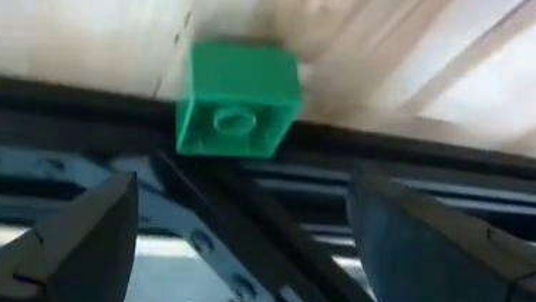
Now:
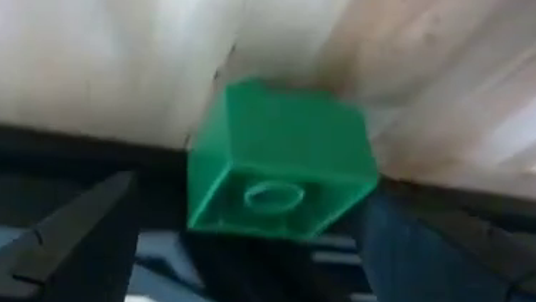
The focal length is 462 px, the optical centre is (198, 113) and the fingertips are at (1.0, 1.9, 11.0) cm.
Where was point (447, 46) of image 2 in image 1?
[337, 15]
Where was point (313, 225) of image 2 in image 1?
[269, 146]
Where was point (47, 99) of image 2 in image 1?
[53, 58]
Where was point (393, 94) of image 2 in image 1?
[305, 53]
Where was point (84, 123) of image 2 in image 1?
[80, 77]
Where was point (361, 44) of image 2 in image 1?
[278, 13]
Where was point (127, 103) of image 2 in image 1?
[111, 60]
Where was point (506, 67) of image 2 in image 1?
[381, 33]
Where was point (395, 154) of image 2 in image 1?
[316, 102]
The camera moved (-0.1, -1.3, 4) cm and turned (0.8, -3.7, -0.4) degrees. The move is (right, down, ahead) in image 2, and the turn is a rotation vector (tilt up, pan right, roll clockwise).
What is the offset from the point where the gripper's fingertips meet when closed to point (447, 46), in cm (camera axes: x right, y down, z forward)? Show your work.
Same point in image 1: (337, 15)
Lens distortion: small
Corrected for the turn = (337, 15) rotated by (-0.8, 3.7, 0.4) degrees = (370, 21)
Disparity in x = 370 − 447 = -77 px
Pixels from centre = 370 − 198 = 172 px
Depth = (focal length × move right − pixels from centre × move ahead) / disparity = (462 × (-0.1) − 172 × 4) / (-77) = (-46.2 − 688) / (-77) = -734.2 / (-77) = 9.5 cm
Right of the camera = (x − centre x) × depth / focal length = (447 − 198) × 9.5 / 462 = 5.1 cm
Down from the camera = (y − centre y) × depth / focal length = (46 − 113) × 9.5 / 462 = -1.4 cm
Offset = (right, down, depth) − fingertips = (5.1, -1.4, 9.5) − (1.0, 1.9, 11.0) = (4.1, -3.3, -1.5) cm
Between the fingers? no
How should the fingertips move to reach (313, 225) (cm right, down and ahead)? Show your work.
Same point in image 1: (269, 146)
Lens distortion: small
Corrected for the turn = (269, 146) rotated by (-0.8, 3.7, 0.4) degrees = (300, 154)
Disparity in y = 154 − 225 = -71 px
Pixels from centre = 154 − 113 = 41 px
Depth = (focal length × move down − pixels from centre × move ahead) / disparity = (462 × (-1.3) − 41 × 4) / (-71) = (-600.6 − 164) / (-71) = -764.6 / (-71) = 10.8 cm
Right of the camera = (x − centre x) × depth / focal length = (313 − 198) × 10.8 / 462 = 2.7 cm
Down from the camera = (y − centre y) × depth / focal length = (225 − 113) × 10.8 / 462 = 2.6 cm
Offset = (right, down, depth) − fingertips = (2.7, 2.6, 10.8) − (1.0, 1.9, 11.0) = (1.7, 0.7, -0.2) cm
Between the fingers? yes
